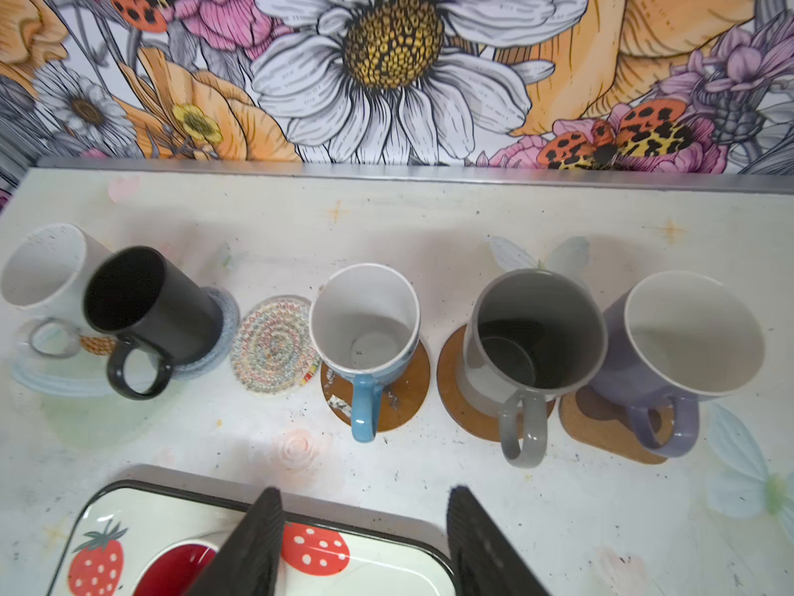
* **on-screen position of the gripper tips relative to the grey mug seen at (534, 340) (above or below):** below
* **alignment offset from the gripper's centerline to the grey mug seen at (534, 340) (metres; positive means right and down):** +0.15, +0.06
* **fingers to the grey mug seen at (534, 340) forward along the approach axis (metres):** 0.19
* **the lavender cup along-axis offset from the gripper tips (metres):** 0.18
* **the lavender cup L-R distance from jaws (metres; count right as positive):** +0.27
